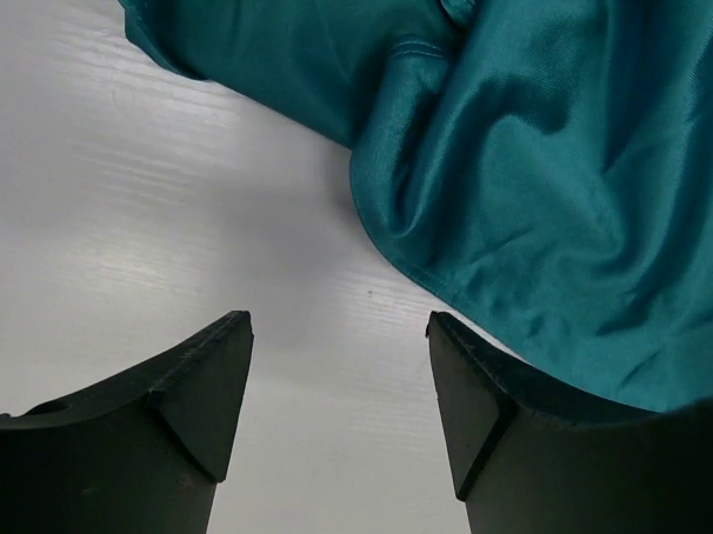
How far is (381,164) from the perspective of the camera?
17.9 cm

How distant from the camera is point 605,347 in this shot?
9.36 inches

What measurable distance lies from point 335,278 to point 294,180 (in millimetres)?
47

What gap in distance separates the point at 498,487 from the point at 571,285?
0.152 m

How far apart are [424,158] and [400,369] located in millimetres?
106

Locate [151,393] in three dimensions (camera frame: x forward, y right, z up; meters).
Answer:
(0.083, -0.037, -0.023)

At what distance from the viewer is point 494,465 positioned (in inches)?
3.30

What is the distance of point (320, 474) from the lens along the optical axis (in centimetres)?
24.4

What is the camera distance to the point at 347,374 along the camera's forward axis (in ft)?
0.739

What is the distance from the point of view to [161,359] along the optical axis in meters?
0.102

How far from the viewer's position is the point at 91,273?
189mm

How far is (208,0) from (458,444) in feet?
0.534

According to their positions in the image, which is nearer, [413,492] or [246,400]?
[246,400]

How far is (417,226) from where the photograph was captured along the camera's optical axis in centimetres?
19.3

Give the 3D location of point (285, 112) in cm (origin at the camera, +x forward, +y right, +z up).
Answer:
(17.7, -2.7, 5.9)

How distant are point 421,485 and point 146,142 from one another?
22.3cm

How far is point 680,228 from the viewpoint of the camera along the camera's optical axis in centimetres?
21.1

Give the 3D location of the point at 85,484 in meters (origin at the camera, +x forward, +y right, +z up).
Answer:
(0.061, -0.036, -0.029)

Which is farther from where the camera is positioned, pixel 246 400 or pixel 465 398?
pixel 246 400

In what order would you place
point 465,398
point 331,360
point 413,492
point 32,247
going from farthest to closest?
point 413,492, point 331,360, point 32,247, point 465,398

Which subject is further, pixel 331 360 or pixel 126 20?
pixel 331 360

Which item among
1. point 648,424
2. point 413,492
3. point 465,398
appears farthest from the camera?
point 413,492

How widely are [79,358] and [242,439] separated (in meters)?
0.085
